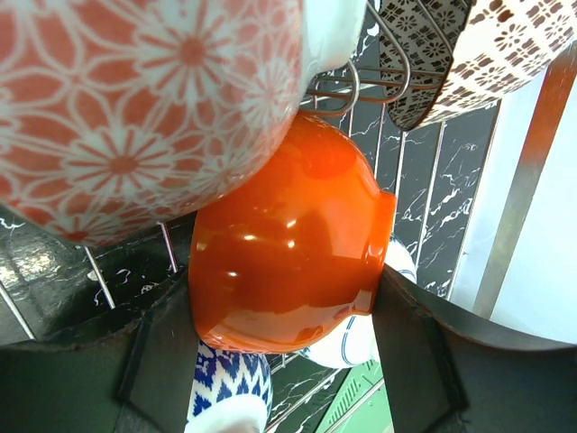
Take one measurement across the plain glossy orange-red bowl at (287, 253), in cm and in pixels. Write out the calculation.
True size ~ 8.5 cm
Edges: (203, 339), (373, 176)
Size in pixels = sqrt((373 - 203)**2 + (339 - 176)**2) = 236 px
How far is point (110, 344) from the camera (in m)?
0.066
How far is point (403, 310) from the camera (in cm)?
10.0
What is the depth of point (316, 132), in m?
0.125
